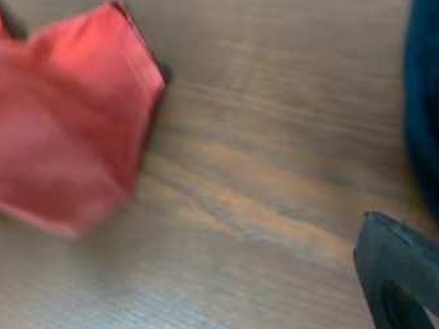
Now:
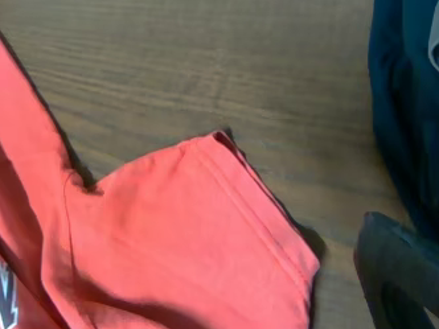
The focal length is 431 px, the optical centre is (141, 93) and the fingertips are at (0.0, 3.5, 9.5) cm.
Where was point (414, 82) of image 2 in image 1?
out of view
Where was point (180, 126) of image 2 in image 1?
[203, 117]
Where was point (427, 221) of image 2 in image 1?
out of view
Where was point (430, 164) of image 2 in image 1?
out of view
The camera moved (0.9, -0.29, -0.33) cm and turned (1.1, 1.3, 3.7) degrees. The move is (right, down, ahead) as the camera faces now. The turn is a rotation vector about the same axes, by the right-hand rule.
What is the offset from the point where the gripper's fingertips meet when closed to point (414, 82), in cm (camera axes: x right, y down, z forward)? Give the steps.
In image 1: out of view, so can't triangulate
Depth ≈ 22.5 cm
Right of the camera ≈ 14.4 cm
Down from the camera ≈ -0.6 cm
Offset = (right, down, depth) − fingertips = (14.4, -0.6, 22.5) − (0.0, 3.5, 9.5) = (14.4, -4.1, 13.0) cm
Would the fingertips close on that exact spot? no
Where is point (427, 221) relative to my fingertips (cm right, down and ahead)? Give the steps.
In image 1: out of view, so can't triangulate
Depth ≈ 20.8 cm
Right of the camera ≈ 14.0 cm
Down from the camera ≈ 6.3 cm
Offset = (right, down, depth) − fingertips = (14.0, 6.3, 20.8) − (0.0, 3.5, 9.5) = (14.0, 2.8, 11.3) cm
Would the fingertips close on that exact spot? no
